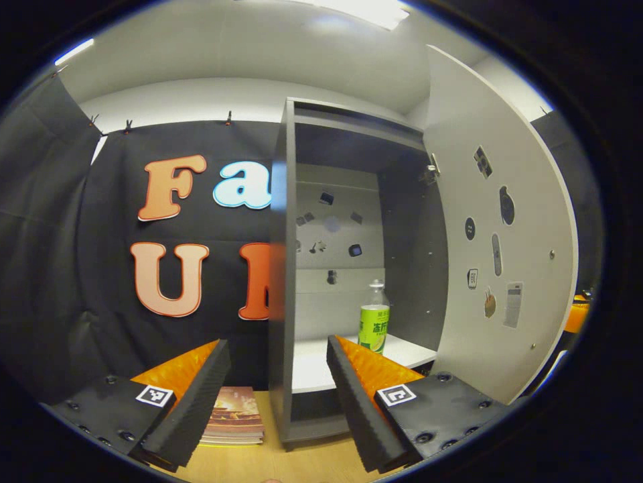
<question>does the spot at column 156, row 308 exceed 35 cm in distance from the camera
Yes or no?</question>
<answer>yes</answer>
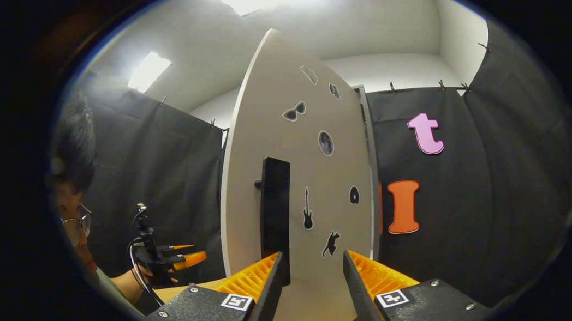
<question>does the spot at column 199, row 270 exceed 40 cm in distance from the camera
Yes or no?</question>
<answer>yes</answer>
